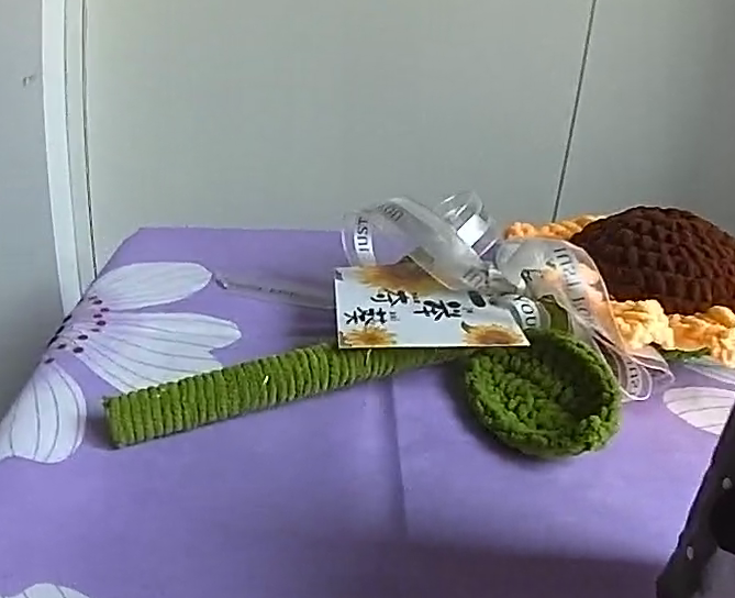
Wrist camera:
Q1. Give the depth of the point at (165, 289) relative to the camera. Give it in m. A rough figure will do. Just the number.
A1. 0.42

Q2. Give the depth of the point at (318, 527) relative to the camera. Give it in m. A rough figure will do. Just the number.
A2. 0.24

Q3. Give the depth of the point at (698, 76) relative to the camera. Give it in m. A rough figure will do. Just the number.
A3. 0.69

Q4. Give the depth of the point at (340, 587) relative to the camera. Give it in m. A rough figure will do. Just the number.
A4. 0.22

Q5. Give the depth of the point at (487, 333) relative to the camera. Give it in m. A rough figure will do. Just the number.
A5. 0.32

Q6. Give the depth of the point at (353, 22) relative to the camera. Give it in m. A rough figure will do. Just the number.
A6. 0.65

